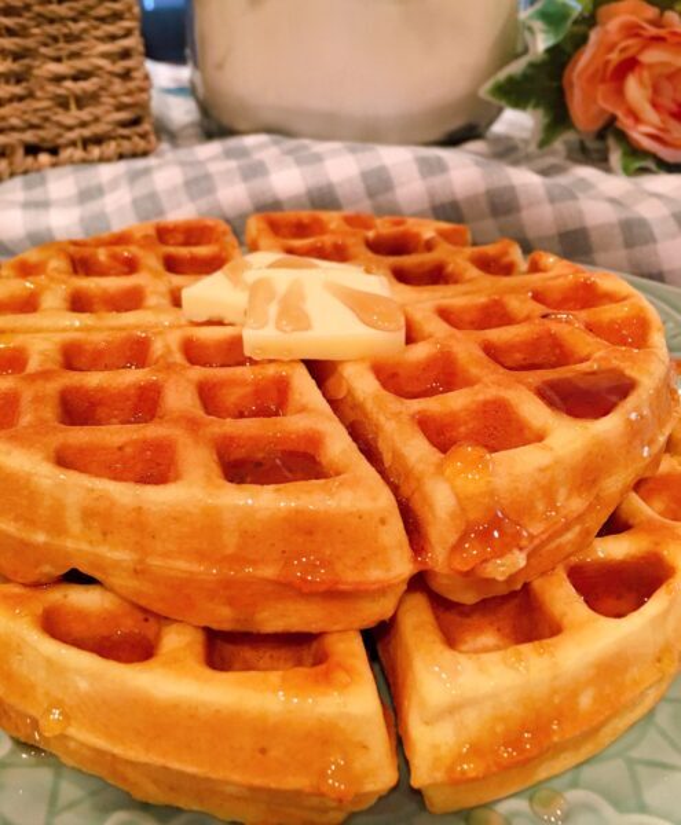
Find the distance between the green leaf @ 541,84 and the camera. (in mm) A rough figure will do. Write numbers in words.
=> Five hundred thirty-three millimetres
Is the golden brown waffle @ 390,248 or the pat of butter @ 238,282 the nearer one?
=> The pat of butter
Camera distance of the syrup drizzle @ 482,514? (in mm) A rough figure will do. Write numbers in words.
=> Two hundred ninety-nine millimetres
